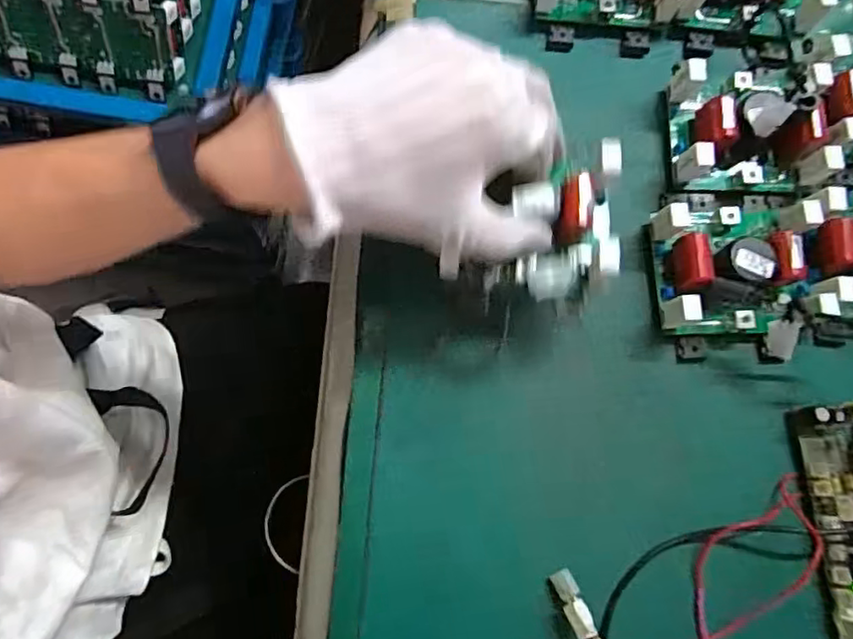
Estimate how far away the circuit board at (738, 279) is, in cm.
34.5
